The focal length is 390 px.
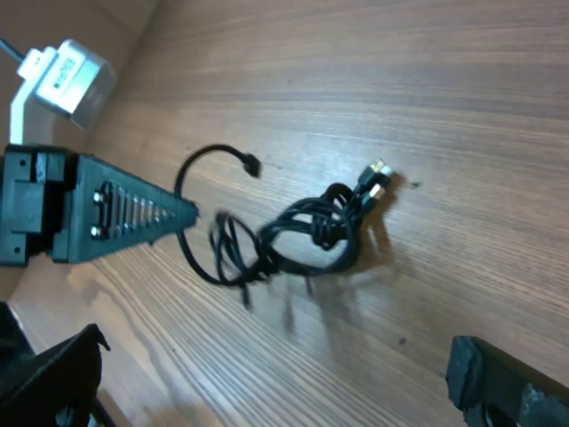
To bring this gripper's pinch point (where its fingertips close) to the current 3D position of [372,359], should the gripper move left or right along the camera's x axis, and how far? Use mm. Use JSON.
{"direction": "right", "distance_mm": 80}

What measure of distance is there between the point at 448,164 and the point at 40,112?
12.95 inches

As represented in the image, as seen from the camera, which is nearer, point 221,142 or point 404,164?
point 404,164

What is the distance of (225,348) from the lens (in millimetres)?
442

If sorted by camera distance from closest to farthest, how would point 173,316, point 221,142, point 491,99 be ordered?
point 491,99
point 173,316
point 221,142

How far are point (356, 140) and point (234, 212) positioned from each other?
184 millimetres

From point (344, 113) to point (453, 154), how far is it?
0.144m

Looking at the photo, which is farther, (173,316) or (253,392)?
(173,316)

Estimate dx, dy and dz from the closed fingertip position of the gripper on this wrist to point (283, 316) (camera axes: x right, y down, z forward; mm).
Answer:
(0, 75, 316)

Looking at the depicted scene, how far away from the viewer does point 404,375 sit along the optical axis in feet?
1.059

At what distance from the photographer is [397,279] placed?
0.353m

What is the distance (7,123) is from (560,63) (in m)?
0.909

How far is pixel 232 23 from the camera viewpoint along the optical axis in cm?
67.3

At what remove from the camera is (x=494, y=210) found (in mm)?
324

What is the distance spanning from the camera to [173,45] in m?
0.781

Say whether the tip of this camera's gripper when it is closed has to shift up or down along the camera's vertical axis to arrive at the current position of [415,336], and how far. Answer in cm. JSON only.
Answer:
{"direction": "down", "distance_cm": 7.0}

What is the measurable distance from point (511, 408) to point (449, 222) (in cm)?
28.9

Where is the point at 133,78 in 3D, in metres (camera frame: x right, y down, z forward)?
(-0.334, -0.297, 0.842)

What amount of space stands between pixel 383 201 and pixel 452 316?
4.98 inches

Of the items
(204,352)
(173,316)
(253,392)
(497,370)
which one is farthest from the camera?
(173,316)

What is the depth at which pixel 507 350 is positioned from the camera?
0.941 ft

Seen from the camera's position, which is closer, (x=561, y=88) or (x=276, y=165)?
(x=561, y=88)

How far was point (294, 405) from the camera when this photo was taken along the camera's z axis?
370mm

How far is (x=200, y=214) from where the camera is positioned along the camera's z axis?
0.547m

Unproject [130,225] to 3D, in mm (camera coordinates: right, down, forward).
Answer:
(-95, 8, 237)

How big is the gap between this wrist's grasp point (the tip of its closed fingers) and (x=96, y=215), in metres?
0.176

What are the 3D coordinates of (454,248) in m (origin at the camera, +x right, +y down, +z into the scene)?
(0.147, 0.030, 0.333)
